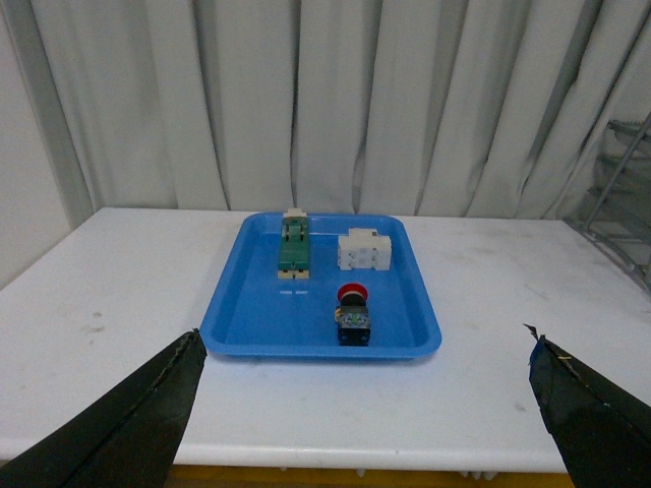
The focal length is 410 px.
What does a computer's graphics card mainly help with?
Drawing images on the screen
Checking: how far is pixel 102,257 from my camera right now?
616 mm
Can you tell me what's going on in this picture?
Two dark gripper fingers reach in over a white table where a blue tray holds a green part, a white part and a red-topped button, with pale curtains behind.
how far away is the button near 352,314 from the camera in this shot
449 mm
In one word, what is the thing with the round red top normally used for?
Pressing
So is pixel 21,28 further from the camera than 300 mm, would you say? True or false?
true
How far off is pixel 277,166 from whoever took this picture?
694 mm
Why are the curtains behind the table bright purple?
The curtains aren't purple; they're a pale greyish white.
